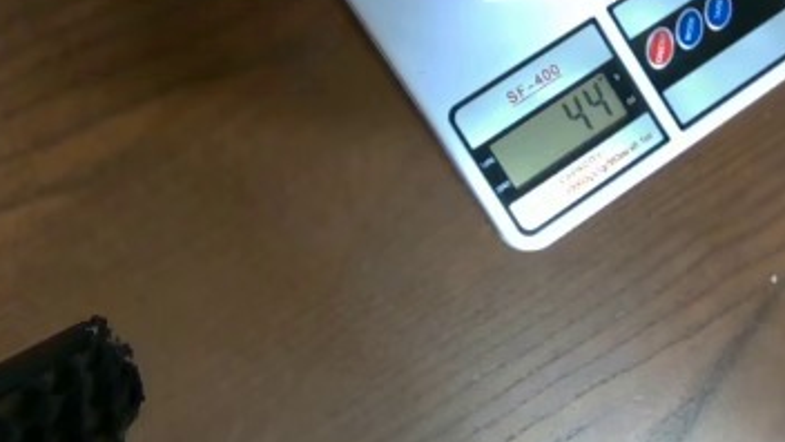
Prompt: Find the left/right offset of the flat white digital scale at (518, 52) relative to the tips of the gripper.
Response: 1.5 centimetres right.

Prompt: How far is the display at (567, 123) displaced sideways from the gripper fingers?
Response: 3.3 centimetres right.

